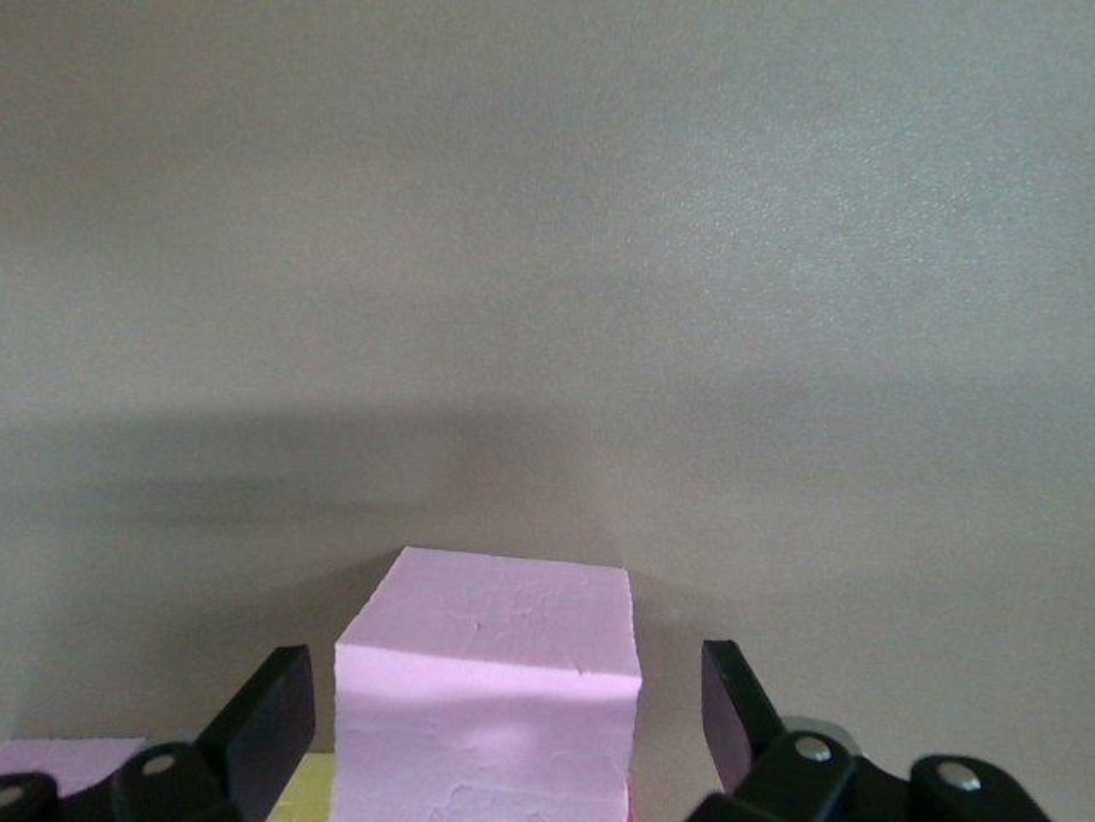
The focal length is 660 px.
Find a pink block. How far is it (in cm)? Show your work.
Pixel: (488, 677)
Edges: (338, 684), (638, 691)
Size in pixels = √((638 − 338)² + (691 − 684)²) = 300 px
Actual size ≈ 5.8 cm
Distance = focal length × actual size ÷ size in pixels = 660 × 5.8 ÷ 300 = 12.8 cm
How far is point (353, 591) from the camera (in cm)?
18.5
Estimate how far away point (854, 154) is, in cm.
16.9
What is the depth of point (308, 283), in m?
0.176
